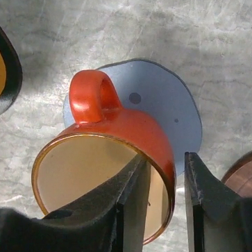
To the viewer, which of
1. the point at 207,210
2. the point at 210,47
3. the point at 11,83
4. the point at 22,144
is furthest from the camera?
the point at 22,144

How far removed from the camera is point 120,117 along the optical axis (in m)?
0.137

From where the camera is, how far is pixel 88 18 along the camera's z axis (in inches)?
6.40

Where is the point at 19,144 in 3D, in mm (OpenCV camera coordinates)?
(-69, 12, 214)

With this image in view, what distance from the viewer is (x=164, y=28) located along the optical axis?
6.01 inches

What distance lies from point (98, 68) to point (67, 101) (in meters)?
0.029

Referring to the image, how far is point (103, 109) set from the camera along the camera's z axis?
14.3 centimetres

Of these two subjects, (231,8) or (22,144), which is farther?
(22,144)

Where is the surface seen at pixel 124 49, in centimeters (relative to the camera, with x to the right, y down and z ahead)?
(-0.1, -4.1, 16.4)

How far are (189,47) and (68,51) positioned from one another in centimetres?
6.7

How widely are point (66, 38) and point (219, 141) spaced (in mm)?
103

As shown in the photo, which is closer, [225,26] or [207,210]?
[207,210]

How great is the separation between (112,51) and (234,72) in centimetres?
6.7

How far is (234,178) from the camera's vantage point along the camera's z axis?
0.562ft

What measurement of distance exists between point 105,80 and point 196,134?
68 mm

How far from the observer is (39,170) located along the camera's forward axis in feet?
0.448

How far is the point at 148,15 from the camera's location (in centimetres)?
15.2

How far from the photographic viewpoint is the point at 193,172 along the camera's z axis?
0.107 metres

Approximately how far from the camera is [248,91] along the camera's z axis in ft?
0.504

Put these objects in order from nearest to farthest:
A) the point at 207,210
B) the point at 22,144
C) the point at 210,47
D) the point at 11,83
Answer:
the point at 207,210 → the point at 210,47 → the point at 11,83 → the point at 22,144

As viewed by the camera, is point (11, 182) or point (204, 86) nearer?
point (204, 86)

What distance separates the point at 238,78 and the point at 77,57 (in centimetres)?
9.0

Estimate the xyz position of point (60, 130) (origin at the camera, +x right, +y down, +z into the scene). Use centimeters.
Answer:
(-4.0, 0.3, 20.0)
